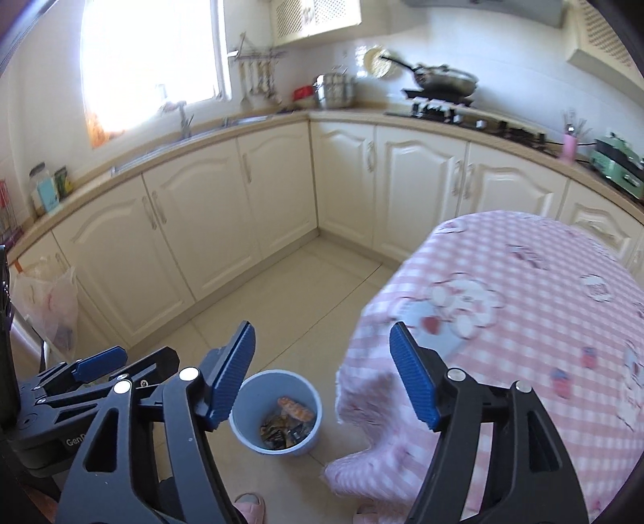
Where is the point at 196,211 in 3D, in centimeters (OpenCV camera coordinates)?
(-53.1, -21.6, 94.9)

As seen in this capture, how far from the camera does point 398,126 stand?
87.8 centimetres

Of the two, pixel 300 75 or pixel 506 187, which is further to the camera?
pixel 300 75

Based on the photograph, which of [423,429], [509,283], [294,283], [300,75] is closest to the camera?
[423,429]

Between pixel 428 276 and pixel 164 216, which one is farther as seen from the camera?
pixel 164 216

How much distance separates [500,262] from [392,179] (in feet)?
2.868

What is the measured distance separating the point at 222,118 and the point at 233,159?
65.9cm

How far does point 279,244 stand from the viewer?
1417 mm

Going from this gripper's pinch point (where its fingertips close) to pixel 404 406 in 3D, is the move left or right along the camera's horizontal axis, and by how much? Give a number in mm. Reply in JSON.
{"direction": "right", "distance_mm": 63}

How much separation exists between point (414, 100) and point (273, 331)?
1.242m

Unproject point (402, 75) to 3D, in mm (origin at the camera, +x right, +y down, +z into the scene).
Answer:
(506, -1155, 1163)

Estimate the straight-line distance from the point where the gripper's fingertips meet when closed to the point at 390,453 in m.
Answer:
0.136

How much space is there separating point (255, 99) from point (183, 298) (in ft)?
4.545

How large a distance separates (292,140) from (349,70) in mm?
821

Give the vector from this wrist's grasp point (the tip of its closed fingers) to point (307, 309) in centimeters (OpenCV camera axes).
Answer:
(-6.4, 18.8, 104.1)

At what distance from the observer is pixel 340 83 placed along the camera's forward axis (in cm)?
126.1

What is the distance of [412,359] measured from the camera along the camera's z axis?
0.295 ft

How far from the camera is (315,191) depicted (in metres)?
1.450

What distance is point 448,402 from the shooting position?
2.62 inches

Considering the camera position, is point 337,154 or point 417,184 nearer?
point 417,184

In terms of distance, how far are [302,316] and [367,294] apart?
34.0 cm

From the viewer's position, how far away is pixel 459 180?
0.823 m

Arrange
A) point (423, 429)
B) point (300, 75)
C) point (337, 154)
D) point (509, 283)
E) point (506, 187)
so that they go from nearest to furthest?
1. point (423, 429)
2. point (509, 283)
3. point (506, 187)
4. point (337, 154)
5. point (300, 75)

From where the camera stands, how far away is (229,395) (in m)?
0.080

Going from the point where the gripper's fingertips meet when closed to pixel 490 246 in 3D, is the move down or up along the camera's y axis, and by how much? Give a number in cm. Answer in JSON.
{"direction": "up", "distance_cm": 5.8}

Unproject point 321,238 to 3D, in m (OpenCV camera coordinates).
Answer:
(0.006, -0.157, 1.637)

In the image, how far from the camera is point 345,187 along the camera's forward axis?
50.05 inches
